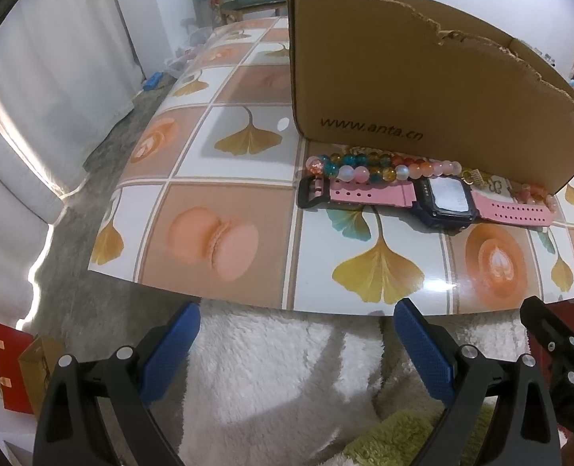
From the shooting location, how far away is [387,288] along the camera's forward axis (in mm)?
124

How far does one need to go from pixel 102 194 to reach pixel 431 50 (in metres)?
1.146

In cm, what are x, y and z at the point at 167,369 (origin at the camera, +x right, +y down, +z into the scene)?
(-4.4, 5.0, 7.2)

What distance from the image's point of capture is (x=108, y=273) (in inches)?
5.38

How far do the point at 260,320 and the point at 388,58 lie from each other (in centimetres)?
16.9

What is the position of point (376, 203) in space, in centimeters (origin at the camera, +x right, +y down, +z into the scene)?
(5.4, -1.8, 14.1)

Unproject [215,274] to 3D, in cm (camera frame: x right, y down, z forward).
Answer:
(-4.1, 2.4, 13.4)

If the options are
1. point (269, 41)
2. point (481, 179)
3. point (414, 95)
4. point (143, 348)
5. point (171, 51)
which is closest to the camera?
point (143, 348)

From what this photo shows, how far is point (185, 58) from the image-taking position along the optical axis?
105.4cm

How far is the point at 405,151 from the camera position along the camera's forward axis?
0.165 m

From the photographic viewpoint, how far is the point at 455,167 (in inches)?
5.40

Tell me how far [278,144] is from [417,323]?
0.506 feet

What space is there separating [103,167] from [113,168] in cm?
8.9

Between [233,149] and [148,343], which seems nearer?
[148,343]

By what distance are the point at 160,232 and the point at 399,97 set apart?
0.178m

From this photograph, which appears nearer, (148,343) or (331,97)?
(148,343)

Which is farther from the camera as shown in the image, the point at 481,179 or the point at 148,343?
the point at 481,179

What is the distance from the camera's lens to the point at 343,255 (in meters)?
0.135

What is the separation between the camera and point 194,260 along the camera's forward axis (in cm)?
13.9

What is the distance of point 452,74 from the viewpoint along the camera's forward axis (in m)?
0.095

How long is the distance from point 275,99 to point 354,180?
12.8 cm

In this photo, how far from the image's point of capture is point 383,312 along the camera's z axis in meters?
0.118

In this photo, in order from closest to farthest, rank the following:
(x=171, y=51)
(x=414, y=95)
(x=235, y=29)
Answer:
(x=414, y=95) < (x=235, y=29) < (x=171, y=51)
